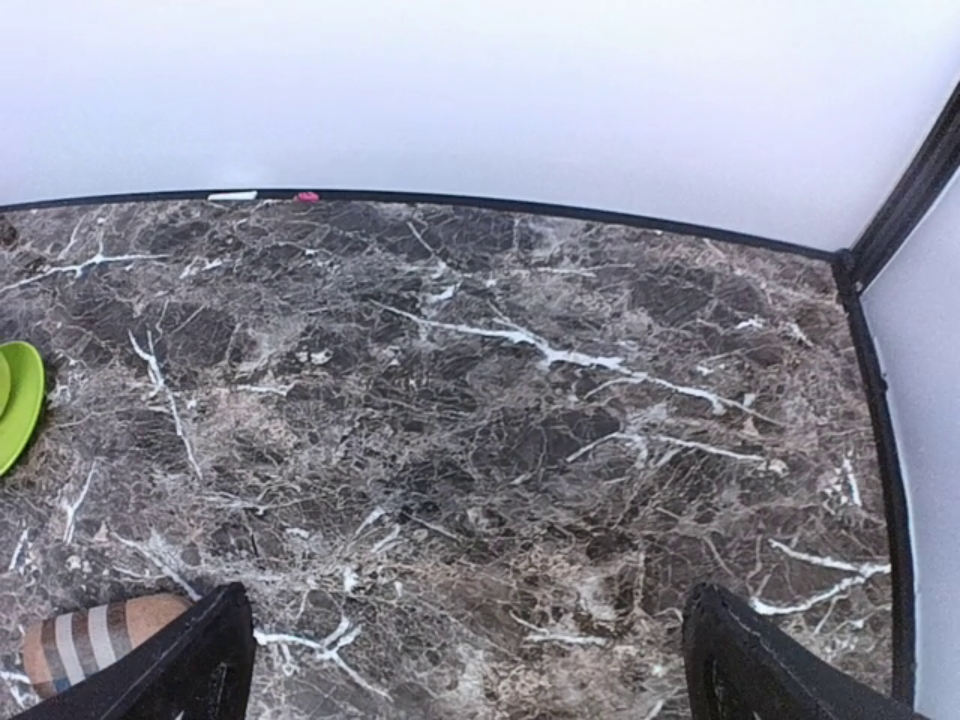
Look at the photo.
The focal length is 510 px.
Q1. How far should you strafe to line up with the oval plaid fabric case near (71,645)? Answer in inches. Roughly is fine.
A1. 10in left, approximately.

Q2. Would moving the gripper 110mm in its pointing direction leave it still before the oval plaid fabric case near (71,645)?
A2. No.

